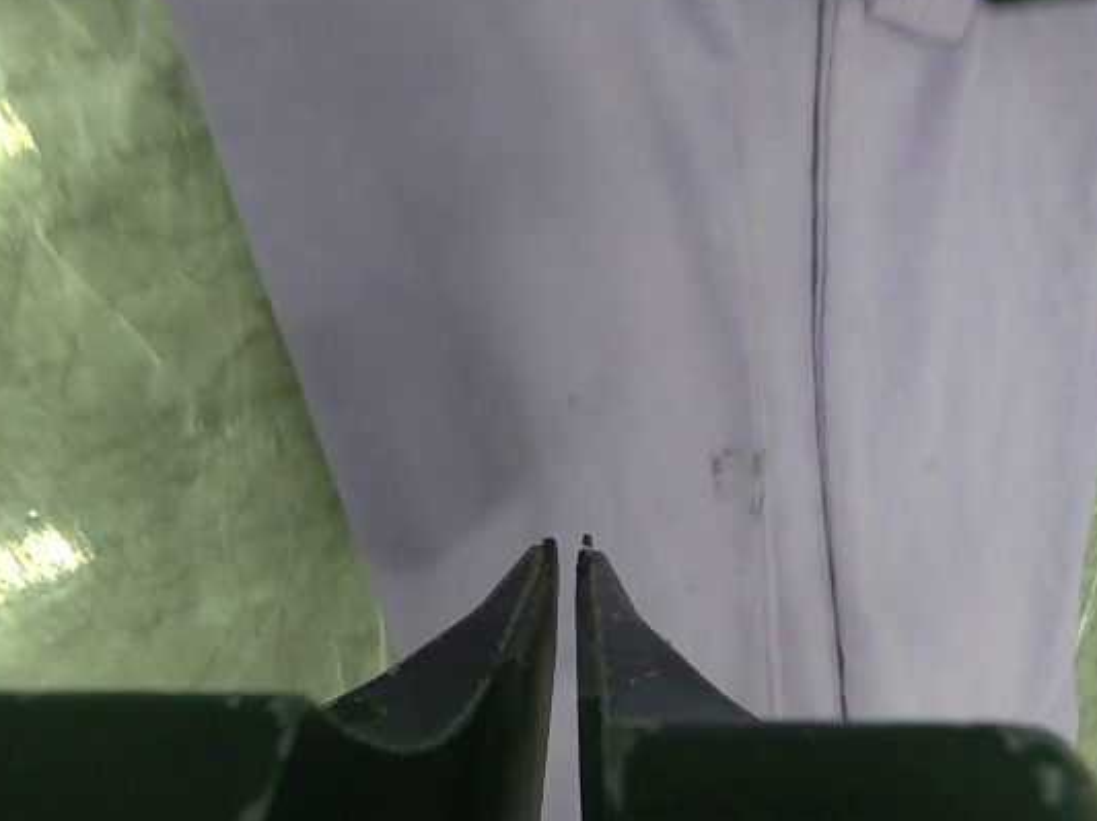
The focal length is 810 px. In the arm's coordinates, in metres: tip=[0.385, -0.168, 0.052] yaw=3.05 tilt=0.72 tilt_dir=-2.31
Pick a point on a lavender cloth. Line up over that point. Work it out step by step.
Lavender cloth: pixel (717, 270)
Going straight down, the gripper lands at: (497, 504)
Gap right in the picture ~ 0.054 m
Gap up in the picture ~ 0.049 m
Picture right, in the arm's axes = (cos(yaw), sin(yaw)) = (cos(3.05), sin(3.05)) = (-0.996, 0.091)
Picture up, in the arm's axes = (-sin(yaw), cos(yaw)) = (-0.091, -0.996)
Move = gap right * picture right + gap up * picture up = 0.054 * (-0.996, 0.091) + 0.049 * (-0.091, -0.996) = (-0.058, -0.044) m
New position = tip + move = (0.385, -0.168) + (-0.058, -0.044) = (0.327, -0.212) m
Distance to move = sqrt((-0.058)**2 + (-0.044)**2) = 0.073 m
Lined up before moving (within 0.02 m)? 0.073 >= 0.02, so no
